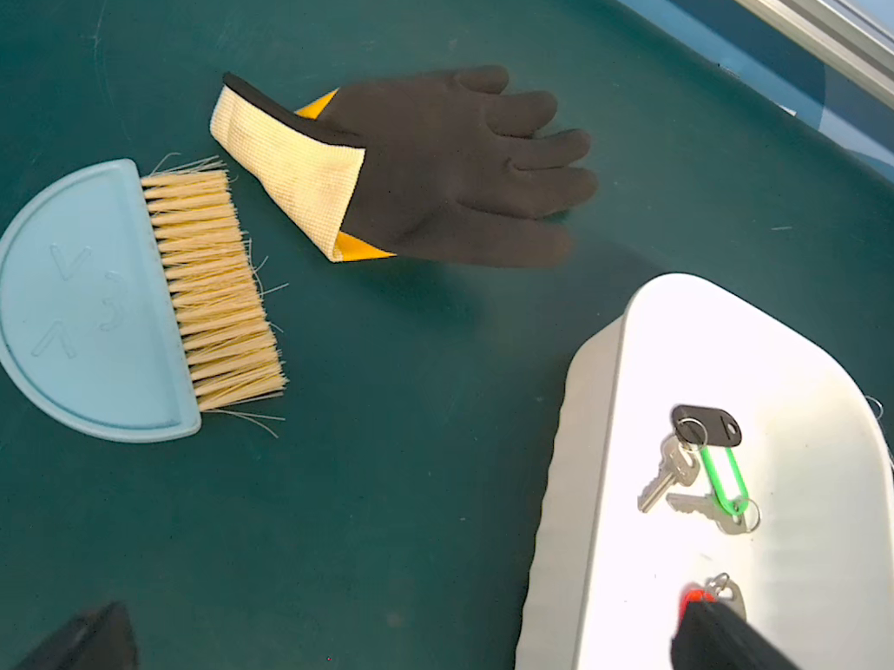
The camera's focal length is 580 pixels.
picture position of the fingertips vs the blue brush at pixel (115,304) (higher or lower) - lower
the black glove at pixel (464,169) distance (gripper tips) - 24.0 centimeters
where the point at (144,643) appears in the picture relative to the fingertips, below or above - below
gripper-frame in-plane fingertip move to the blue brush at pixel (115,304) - left by 11.8 centimeters; down by 3.1 centimeters
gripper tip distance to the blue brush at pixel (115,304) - 18.9 centimeters
